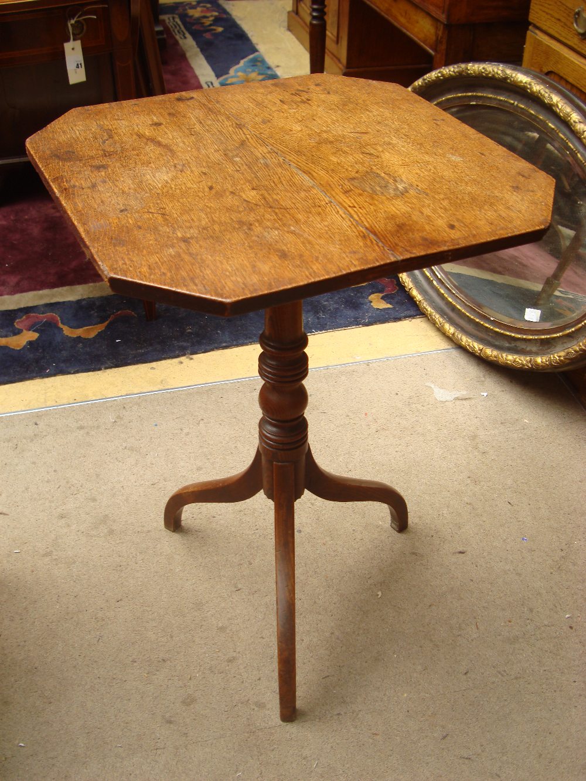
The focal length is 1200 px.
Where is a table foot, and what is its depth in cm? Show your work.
Pixel: (355, 491)
Endpoints: (306, 471), (408, 513)
Size in the image = sqrt((408 - 306)^2 + (513 - 471)^2) = 110 px
True size ≈ 19.8 cm
Depth = focal length * true size / size in the image = 1200 * 19.8 / 110 = 216.0 cm
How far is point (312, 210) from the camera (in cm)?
168.5
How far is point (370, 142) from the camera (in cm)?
185.9
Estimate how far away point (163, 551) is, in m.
2.206
